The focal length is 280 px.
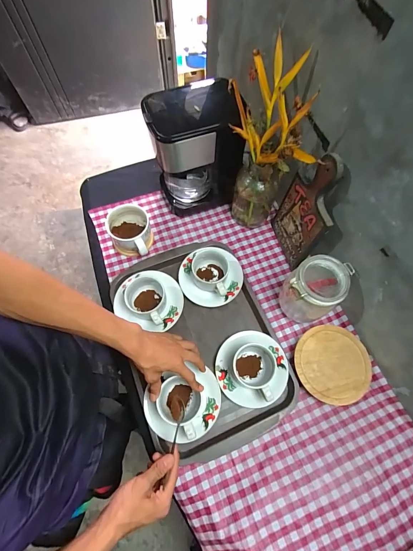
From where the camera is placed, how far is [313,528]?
0.46 m

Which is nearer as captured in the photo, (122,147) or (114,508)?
(114,508)

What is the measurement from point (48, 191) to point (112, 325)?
141.6 centimetres

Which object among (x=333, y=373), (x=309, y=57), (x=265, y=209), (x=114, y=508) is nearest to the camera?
(x=114, y=508)

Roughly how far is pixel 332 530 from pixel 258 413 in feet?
0.67

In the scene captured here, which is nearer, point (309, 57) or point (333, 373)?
point (309, 57)

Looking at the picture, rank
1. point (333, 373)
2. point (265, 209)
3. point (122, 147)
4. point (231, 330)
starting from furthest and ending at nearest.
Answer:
point (122, 147) → point (265, 209) → point (231, 330) → point (333, 373)

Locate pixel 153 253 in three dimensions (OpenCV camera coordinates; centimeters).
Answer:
(-12.7, -5.3, 67.8)

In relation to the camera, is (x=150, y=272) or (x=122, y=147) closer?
(x=150, y=272)

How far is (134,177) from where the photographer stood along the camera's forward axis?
771 millimetres

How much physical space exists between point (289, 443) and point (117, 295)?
1.503 ft

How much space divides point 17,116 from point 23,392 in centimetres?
177.2

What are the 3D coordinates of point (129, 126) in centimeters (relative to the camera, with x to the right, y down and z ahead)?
(-43.3, -85.1, 159.4)

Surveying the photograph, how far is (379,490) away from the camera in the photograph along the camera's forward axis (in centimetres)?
47.2

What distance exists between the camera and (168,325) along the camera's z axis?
23.98 inches

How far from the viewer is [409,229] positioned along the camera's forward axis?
1.300ft

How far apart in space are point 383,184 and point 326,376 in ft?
1.21

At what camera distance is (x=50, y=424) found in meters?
0.34

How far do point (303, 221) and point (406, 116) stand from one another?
0.806ft

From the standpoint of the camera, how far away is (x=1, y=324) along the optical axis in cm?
36.8

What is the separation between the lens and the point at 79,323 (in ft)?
1.26

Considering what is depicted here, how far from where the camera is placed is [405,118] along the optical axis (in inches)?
13.88

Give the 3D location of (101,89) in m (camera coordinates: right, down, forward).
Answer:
(-0.563, -1.006, 1.520)
